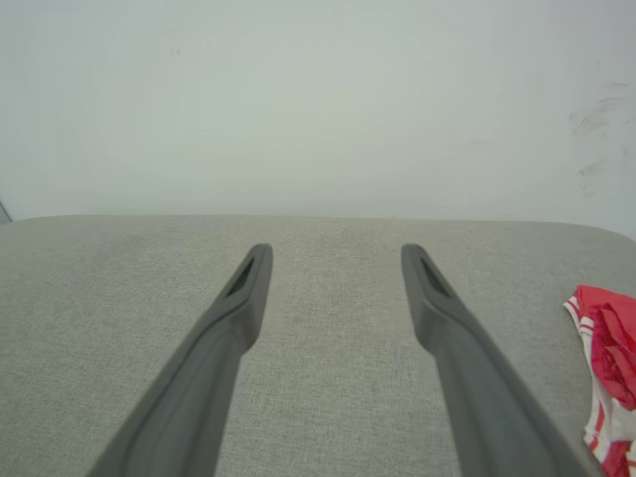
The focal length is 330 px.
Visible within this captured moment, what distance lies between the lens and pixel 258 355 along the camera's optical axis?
27.7cm

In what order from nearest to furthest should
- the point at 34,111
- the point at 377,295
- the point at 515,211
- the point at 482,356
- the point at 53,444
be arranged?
the point at 482,356, the point at 53,444, the point at 377,295, the point at 515,211, the point at 34,111

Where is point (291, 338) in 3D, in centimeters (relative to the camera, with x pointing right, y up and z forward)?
(-2.4, -8.9, 28.8)

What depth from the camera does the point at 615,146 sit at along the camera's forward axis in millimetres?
529

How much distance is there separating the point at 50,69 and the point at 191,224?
0.51 meters

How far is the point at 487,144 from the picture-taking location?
0.57m

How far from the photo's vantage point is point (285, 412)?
0.23 meters

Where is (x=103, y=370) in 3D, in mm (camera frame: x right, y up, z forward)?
(-185, -113, 279)

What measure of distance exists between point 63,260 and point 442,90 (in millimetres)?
642

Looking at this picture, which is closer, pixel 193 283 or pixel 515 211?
pixel 193 283

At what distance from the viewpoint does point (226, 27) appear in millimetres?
561

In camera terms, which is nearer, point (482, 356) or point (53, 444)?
point (482, 356)

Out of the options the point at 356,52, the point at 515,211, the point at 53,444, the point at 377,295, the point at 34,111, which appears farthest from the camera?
the point at 34,111

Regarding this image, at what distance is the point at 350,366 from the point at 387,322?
0.06 metres

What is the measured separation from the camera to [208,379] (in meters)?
0.06

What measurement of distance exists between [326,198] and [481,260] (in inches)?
14.96

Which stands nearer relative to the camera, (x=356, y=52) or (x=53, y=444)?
(x=53, y=444)

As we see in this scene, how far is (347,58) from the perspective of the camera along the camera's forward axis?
21.62 inches

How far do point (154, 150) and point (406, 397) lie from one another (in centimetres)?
70.9

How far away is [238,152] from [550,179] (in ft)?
2.02

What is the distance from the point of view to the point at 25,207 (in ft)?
2.93

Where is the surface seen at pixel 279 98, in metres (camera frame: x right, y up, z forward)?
(-0.074, 0.265, 0.604)

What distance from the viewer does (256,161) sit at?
67.6 centimetres
